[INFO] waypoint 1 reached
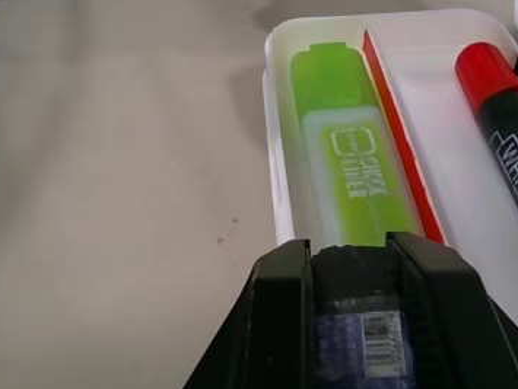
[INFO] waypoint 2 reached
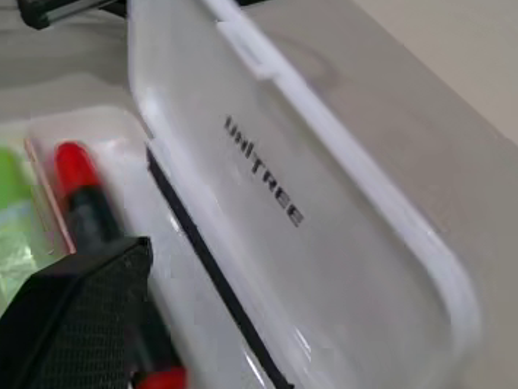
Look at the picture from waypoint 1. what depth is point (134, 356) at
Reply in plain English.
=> Point (134, 356) sits about 0.146 metres away.
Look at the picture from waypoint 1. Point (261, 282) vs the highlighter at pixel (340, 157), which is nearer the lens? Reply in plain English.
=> Point (261, 282).
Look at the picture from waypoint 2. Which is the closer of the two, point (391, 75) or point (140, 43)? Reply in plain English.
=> It looks like point (140, 43) is nearer.
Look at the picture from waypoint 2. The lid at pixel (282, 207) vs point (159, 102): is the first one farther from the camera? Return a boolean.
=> False
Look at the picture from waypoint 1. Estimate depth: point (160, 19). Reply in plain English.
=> About 0.260 metres from the camera.
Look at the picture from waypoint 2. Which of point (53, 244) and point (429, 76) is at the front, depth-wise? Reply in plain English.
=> Point (53, 244).
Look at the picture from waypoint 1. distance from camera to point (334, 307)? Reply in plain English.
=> Approximately 0.079 metres.
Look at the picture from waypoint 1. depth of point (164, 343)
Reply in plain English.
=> It's about 0.149 metres away.
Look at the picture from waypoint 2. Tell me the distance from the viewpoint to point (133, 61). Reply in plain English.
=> About 0.269 metres from the camera.
